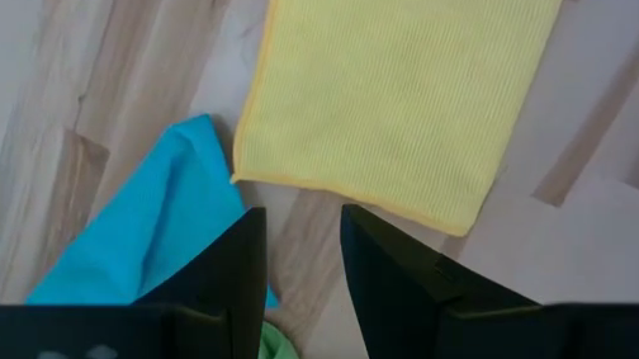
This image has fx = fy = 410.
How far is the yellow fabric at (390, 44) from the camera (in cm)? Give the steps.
Real size ≈ 14.8 cm
Endpoints: (269, 14), (530, 79)
Size in pixels = √((530 − 269)² + (79 − 14)²) = 269 px
Depth = focal length × real size / size in pixels = 410 × 14.8 / 269 = 22.6 cm
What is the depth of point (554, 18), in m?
0.212
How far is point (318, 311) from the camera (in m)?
0.264
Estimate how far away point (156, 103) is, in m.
0.274
